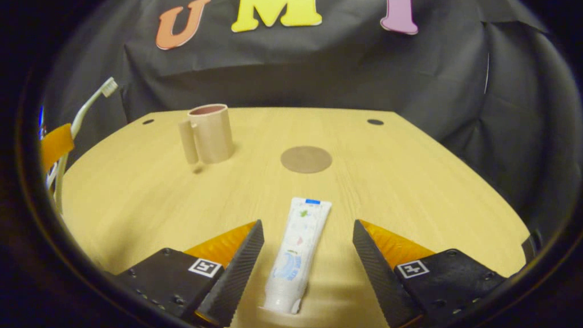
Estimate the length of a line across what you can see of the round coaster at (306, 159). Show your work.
True span: about 9.4 cm
Edge pixels: (280, 159), (332, 159)
Span in pixels = 332 - 280 = 52 px
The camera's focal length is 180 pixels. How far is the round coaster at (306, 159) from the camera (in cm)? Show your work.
Depth = focal length * true span / span in pixels = 180 * 9.4 / 52 = 32.5 cm
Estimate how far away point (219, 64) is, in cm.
60.3
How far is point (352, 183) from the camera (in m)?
0.265
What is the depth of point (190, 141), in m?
0.247
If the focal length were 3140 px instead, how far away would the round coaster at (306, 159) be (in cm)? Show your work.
Depth = focal length * true span / span in pixels = 3140 * 9.4 / 52 = 567.6 cm
